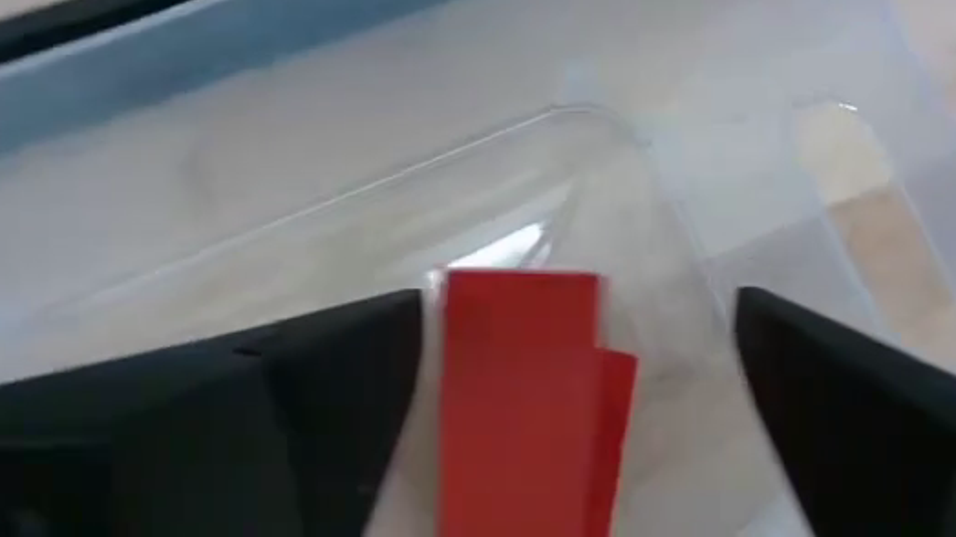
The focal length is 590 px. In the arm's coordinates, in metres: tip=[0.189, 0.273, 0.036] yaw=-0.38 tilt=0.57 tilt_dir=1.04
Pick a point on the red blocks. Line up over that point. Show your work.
Red blocks: pixel (525, 382)
Going straight down, the gripper lands at: (563, 321)
Gap right in the image ~ -0.009 m
Gap up in the image ~ -0.013 m
Image right, in the arm's axes = (cos(yaw), sin(yaw)) = (cos(-0.38), sin(-0.38)) = (0.929, -0.371)
Image up, in the arm's axes = (-sin(yaw), cos(yaw)) = (0.371, 0.929)
Move = gap right * image right + gap up * image up = -0.009 * (0.929, -0.371) + (-0.013) * (0.371, 0.929) = (-0.013, -0.009) m
Target = tip + move = (0.189, 0.273) + (-0.013, -0.009) = (0.176, 0.264) m
Length of the move = sqrt((-0.013)**2 + (-0.009)**2) = 0.016 m
Lined up to begin with (within 0.02 m)? 0.016 < 0.02, so yes
